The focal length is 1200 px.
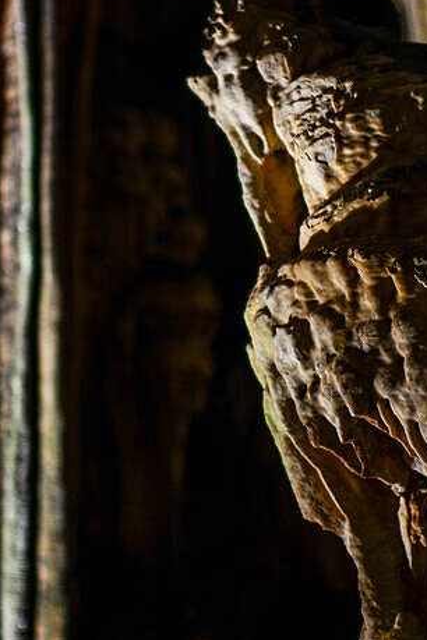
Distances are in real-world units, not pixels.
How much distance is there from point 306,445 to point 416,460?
194mm

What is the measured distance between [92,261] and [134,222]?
280 mm

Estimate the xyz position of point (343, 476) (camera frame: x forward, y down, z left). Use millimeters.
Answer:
(2082, 267, -222)

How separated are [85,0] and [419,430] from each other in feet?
8.65

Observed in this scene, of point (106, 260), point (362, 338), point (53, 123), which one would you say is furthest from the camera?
point (106, 260)

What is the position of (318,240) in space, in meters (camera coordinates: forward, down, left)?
(2.09, -0.14, -0.18)

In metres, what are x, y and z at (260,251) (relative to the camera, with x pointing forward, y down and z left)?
(4.95, -0.28, -0.19)

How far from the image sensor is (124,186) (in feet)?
15.6

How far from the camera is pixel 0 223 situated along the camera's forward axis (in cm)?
398

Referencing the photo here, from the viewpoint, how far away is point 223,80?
2.40 meters

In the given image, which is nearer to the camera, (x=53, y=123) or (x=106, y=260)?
(x=53, y=123)

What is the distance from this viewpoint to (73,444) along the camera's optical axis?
154 inches

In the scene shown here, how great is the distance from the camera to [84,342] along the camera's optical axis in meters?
4.45

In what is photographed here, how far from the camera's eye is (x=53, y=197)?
3928 mm

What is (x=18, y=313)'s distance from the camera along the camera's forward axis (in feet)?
12.7

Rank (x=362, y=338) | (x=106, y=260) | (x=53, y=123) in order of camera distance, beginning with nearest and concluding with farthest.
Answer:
1. (x=362, y=338)
2. (x=53, y=123)
3. (x=106, y=260)

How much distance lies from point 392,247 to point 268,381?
33cm

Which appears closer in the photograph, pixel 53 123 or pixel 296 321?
pixel 296 321

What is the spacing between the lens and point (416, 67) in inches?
89.8

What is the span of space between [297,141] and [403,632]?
911 mm

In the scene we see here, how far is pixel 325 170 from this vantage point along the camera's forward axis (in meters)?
2.24

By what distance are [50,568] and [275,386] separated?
1985mm
